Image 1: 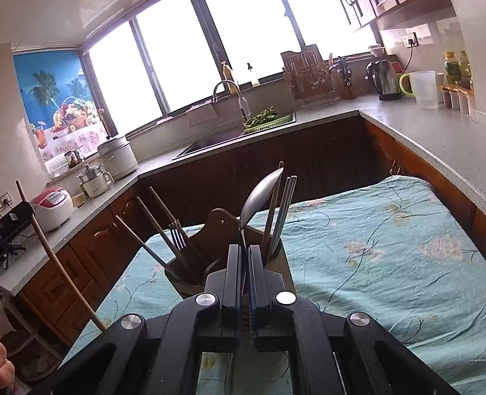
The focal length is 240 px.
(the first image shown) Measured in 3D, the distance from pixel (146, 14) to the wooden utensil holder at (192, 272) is 2166 millimeters.
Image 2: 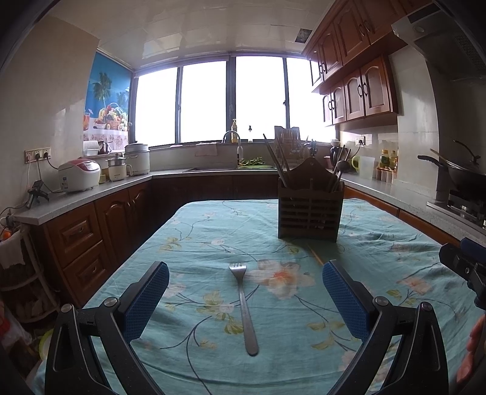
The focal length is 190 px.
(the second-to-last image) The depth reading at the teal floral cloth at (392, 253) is 327 millimeters.
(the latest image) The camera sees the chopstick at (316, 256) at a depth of 356 millimeters.
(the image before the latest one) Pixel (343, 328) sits 65 millimeters from the camera.
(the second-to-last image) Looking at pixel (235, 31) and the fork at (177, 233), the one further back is pixel (235, 31).
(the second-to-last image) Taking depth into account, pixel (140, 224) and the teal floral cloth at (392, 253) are 1428 millimeters apart.
